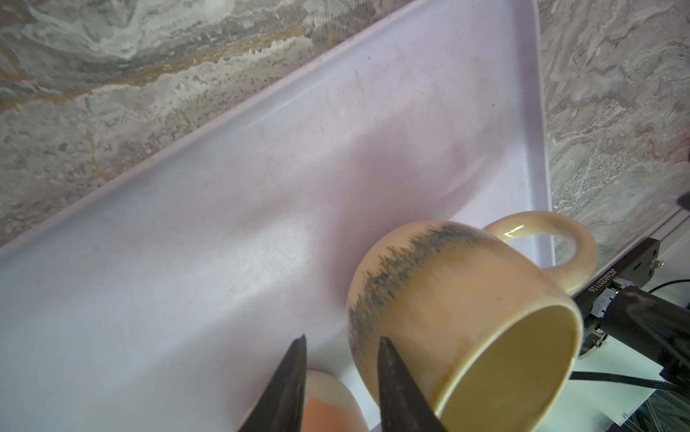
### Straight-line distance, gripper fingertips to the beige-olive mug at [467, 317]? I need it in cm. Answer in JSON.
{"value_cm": 4.8}

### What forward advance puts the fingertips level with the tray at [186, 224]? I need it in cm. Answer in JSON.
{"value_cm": 4.3}

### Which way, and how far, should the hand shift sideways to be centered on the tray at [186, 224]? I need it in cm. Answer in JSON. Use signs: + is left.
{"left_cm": 7.5}

